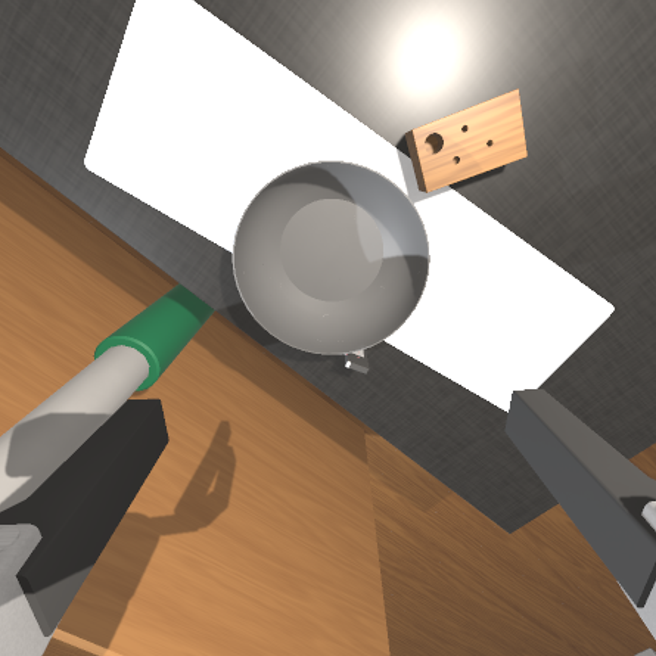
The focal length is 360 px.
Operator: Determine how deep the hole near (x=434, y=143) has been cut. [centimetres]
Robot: 2.3cm
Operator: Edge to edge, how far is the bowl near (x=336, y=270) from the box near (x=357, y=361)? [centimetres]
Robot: 2.4cm
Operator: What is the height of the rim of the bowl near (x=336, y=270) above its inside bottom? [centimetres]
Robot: 7.4cm
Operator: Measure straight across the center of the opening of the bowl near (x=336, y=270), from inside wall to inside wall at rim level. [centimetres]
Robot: 20.9cm
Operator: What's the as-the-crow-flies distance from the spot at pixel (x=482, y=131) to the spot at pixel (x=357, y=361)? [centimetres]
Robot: 29.4cm
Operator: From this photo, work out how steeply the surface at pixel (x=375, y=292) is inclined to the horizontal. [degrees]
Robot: 39 deg
